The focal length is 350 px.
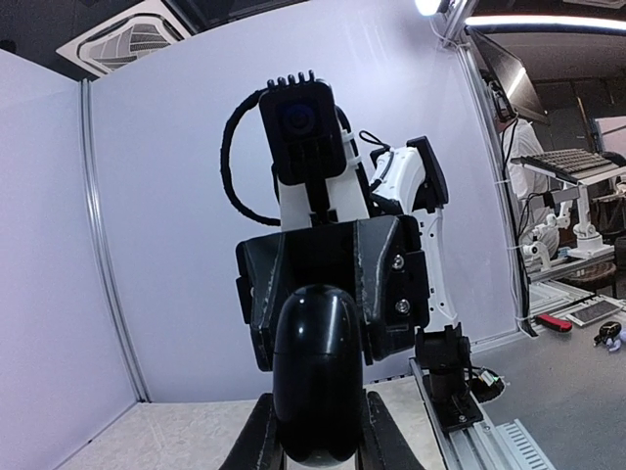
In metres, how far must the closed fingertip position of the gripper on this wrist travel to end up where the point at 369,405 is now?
0.020

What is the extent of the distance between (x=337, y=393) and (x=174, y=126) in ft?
2.860

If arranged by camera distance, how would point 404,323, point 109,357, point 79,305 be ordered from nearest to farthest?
point 404,323
point 79,305
point 109,357

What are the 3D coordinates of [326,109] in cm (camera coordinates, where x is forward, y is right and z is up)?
(15.6, 0.6, 6.0)

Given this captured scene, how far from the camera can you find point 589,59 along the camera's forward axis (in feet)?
11.406

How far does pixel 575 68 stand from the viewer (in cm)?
372.4

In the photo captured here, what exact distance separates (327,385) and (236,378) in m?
0.835

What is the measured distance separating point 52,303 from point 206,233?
41.5 cm

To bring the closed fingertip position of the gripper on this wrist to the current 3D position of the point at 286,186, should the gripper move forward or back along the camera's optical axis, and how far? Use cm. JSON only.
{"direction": "forward", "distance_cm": 8.9}

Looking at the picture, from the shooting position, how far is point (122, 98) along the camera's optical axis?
813 millimetres

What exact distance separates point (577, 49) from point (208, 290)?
549.7cm

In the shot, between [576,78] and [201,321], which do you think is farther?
[576,78]

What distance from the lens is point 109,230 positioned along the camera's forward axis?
83.2cm

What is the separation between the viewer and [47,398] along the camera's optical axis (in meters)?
0.523

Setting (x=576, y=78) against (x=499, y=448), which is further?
(x=576, y=78)

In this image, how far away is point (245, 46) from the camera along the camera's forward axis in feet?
2.525

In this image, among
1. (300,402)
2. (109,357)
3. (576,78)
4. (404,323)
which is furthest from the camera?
(576,78)

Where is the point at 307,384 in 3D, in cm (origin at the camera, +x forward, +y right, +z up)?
(6.5, -0.1, -3.0)

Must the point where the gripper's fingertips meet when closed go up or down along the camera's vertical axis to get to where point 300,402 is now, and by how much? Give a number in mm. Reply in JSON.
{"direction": "up", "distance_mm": 17}

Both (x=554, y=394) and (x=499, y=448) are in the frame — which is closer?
(x=499, y=448)

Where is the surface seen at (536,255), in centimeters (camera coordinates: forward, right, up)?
(108.5, 81.1, -7.0)

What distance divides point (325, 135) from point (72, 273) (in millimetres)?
828

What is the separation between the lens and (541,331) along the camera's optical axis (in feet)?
2.188

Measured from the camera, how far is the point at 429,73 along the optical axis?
72.5 centimetres

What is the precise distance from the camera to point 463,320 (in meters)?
0.743

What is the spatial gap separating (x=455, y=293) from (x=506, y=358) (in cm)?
19.5

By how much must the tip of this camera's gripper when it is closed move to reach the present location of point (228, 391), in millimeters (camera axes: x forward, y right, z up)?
(716, -222, -348)
